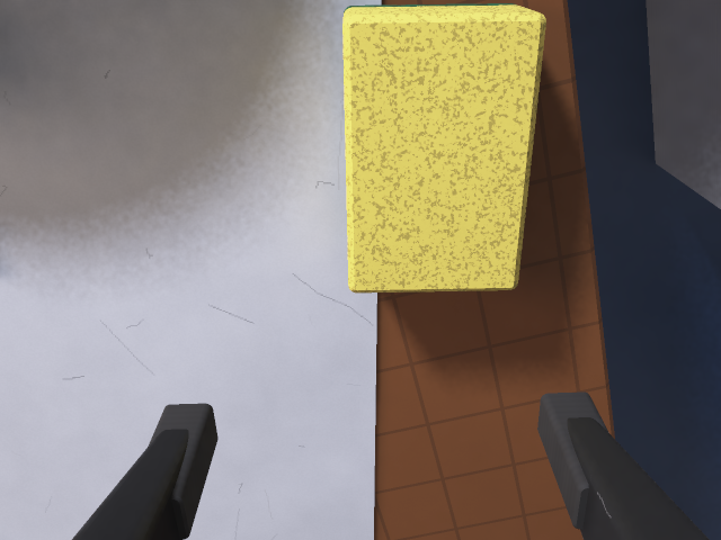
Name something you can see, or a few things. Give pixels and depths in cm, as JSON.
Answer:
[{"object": "sponge", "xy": [438, 143], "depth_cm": 19.1}]

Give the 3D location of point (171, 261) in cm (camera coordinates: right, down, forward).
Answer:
(-7.1, -0.3, 24.5)

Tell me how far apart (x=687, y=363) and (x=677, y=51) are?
0.54 meters

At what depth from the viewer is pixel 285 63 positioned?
213 millimetres

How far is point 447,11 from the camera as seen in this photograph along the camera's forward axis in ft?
0.60

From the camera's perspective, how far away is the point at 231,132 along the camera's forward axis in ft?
0.73

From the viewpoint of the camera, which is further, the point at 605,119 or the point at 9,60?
the point at 605,119

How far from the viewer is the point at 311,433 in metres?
0.28

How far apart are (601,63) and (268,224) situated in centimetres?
75.6

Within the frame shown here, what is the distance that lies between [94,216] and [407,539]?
8.10 inches

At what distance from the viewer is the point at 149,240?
241 mm

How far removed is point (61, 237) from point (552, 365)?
19.8 centimetres

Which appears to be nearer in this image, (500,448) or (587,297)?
(587,297)

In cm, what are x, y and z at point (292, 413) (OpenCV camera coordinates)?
(-2.9, 6.1, 27.7)

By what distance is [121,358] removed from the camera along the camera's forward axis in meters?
0.26

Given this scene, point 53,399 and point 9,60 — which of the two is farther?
point 53,399

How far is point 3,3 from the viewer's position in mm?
204

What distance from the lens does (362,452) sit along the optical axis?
0.29 meters
